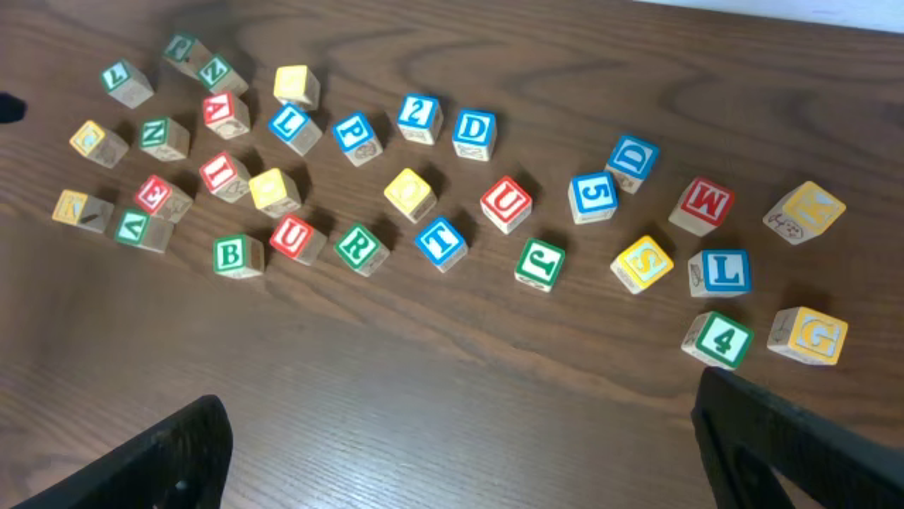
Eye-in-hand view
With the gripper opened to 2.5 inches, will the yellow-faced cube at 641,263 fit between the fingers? yes
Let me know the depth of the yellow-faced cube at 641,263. 13.1 inches
